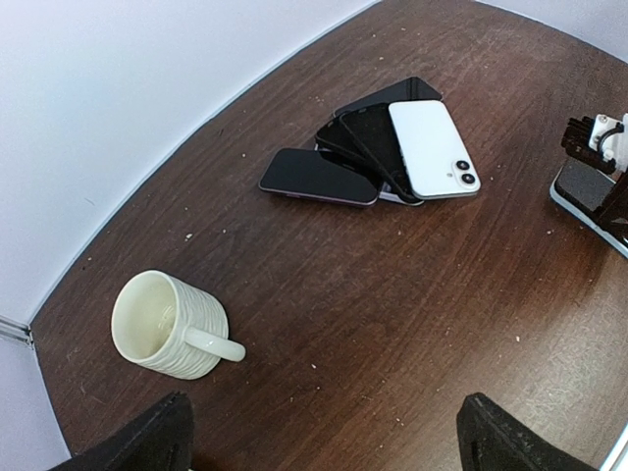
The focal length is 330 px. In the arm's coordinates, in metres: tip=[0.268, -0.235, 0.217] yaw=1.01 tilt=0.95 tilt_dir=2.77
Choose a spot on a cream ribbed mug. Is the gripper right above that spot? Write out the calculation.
Cream ribbed mug: pixel (186, 339)
Where the gripper would land: (383, 412)
Gap right in the picture ≈ -0.158 m
Gap up in the picture ≈ 0.056 m
Picture right, in the arm's axes = (cos(yaw), sin(yaw)) = (cos(1.01), sin(1.01)) = (0.532, 0.847)
Picture up, in the arm's axes = (-sin(yaw), cos(yaw)) = (-0.847, 0.532)
Move = gap right × picture right + gap up × picture up = -0.158 × (0.532, 0.847) + 0.056 × (-0.847, 0.532) = (-0.131, -0.104) m
Goal = tip + move = (0.268, -0.235) + (-0.131, -0.104) = (0.137, -0.339) m
Distance to move = √((-0.131)² + (-0.104)²) = 0.167 m
Lined up (within 0.02 m)? 0.167 ≥ 0.02, so no
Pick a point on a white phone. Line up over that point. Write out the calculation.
White phone: pixel (439, 166)
Where the gripper would land: (383, 412)
Gap right in the picture ≈ 0.075 m
Gap up in the picture ≈ 0.222 m
Picture right, in the arm's axes = (cos(yaw), sin(yaw)) = (cos(1.01), sin(1.01)) = (0.532, 0.847)
Picture up, in the arm's axes = (-sin(yaw), cos(yaw)) = (-0.847, 0.532)
Move = gap right × picture right + gap up × picture up = 0.075 × (0.532, 0.847) + 0.222 × (-0.847, 0.532) = (-0.148, 0.182) m
Goal = tip + move = (0.268, -0.235) + (-0.148, 0.182) = (0.120, -0.053) m
Distance to move = √((-0.148)² + 0.182²) = 0.235 m
Already lined up (within 0.02 m)? 0.235 ≥ 0.02, so no
